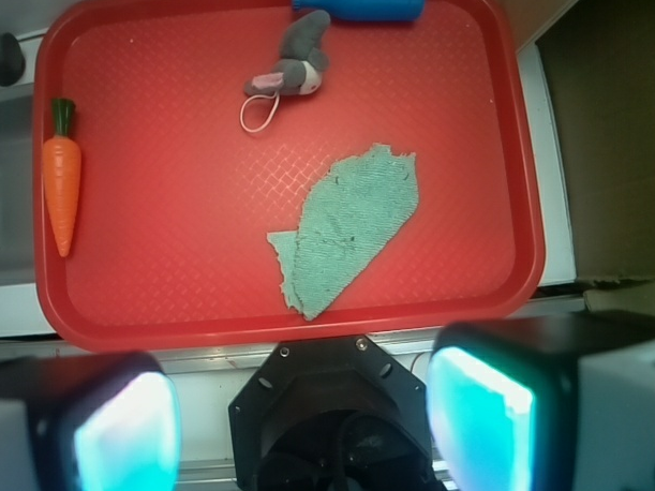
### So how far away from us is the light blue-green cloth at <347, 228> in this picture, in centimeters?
28 centimeters

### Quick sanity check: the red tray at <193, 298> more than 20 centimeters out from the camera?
yes

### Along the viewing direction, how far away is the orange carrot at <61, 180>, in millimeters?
263 millimeters

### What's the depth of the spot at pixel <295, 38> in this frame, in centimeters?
26 centimeters

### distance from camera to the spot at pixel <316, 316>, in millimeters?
279 millimeters

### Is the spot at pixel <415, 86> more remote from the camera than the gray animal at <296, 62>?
yes

